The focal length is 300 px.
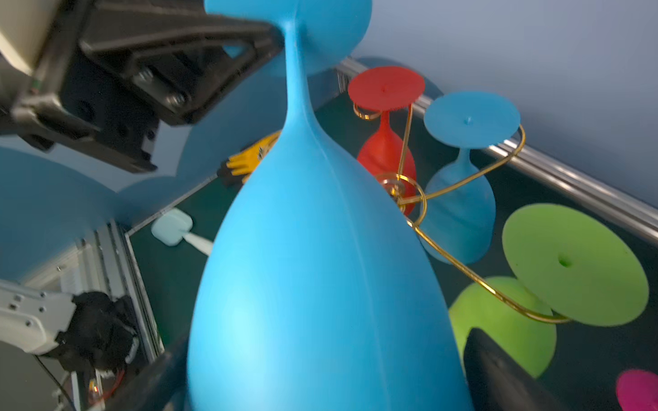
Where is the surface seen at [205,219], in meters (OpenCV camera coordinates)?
(-0.282, 0.025, 0.697)

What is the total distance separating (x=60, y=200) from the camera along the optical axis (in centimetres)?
65.1

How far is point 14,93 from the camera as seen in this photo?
0.163m

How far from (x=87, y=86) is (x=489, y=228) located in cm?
35.4

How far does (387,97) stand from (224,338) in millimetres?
264

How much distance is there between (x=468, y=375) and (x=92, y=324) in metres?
0.538

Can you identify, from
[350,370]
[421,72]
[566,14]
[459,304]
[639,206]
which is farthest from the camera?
[421,72]

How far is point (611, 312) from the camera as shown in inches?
6.89

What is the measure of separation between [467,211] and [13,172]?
79.1 cm

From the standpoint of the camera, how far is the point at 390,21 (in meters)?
0.669

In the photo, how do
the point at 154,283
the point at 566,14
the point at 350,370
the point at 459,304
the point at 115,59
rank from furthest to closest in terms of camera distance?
the point at 154,283, the point at 566,14, the point at 459,304, the point at 115,59, the point at 350,370

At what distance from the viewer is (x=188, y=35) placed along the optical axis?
0.127 m

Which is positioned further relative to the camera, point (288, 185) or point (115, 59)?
point (115, 59)

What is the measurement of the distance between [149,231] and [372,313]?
2.516 ft

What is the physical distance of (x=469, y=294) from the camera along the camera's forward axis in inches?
11.23

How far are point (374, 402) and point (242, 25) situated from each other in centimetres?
13.6

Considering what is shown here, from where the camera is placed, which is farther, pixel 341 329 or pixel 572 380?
pixel 572 380

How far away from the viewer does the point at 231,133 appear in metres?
0.798

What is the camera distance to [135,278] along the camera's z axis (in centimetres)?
64.2

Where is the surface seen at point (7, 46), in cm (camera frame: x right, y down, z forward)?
(-13.5, -6.2, 12.0)

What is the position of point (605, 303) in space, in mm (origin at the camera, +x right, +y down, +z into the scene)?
(153, 50, 178)

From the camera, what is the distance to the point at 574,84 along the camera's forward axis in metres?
0.463

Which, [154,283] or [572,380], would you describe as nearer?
[572,380]
